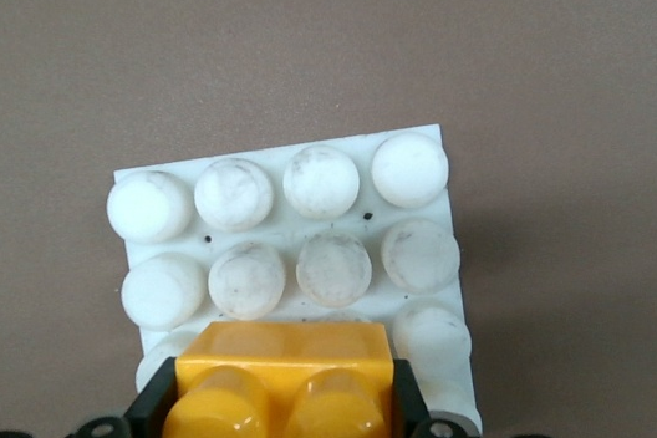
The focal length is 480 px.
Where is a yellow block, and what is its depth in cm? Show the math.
Pixel: (295, 395)
Edge pixels: (173, 406), (388, 406)
Span in pixels = 388 − 173 = 215 px
Real span ≈ 5.9 cm
Depth = focal length × real span ÷ span in pixels = 480 × 5.9 ÷ 215 = 13.2 cm
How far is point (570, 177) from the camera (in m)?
0.19
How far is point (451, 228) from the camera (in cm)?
18.2
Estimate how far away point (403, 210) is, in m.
0.18
